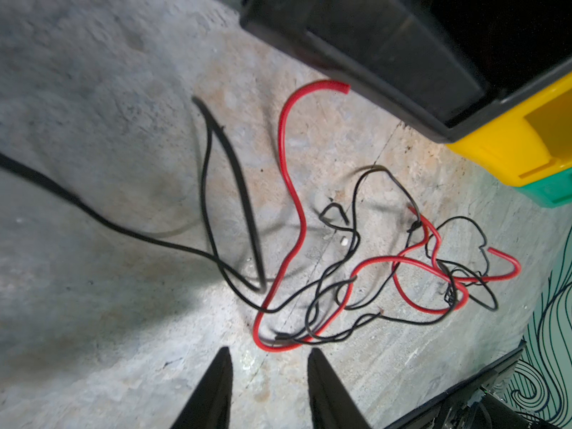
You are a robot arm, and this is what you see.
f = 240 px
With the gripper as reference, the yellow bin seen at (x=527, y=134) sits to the right.
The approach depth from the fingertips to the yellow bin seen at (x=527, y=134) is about 8.0 centimetres.
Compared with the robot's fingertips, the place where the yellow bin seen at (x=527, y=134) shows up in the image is higher.
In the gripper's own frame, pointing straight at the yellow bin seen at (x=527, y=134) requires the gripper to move up.
